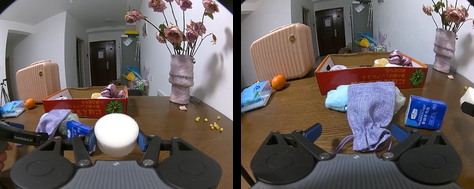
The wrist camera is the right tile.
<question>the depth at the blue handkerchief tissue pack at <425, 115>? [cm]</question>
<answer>It's 16.4 cm away.</answer>
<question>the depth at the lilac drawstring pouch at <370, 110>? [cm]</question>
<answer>It's 16.4 cm away.</answer>
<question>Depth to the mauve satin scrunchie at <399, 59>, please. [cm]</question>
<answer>Roughly 34.3 cm from the viewpoint.</answer>
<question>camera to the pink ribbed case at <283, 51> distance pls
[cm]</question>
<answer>32.9 cm from the camera.</answer>
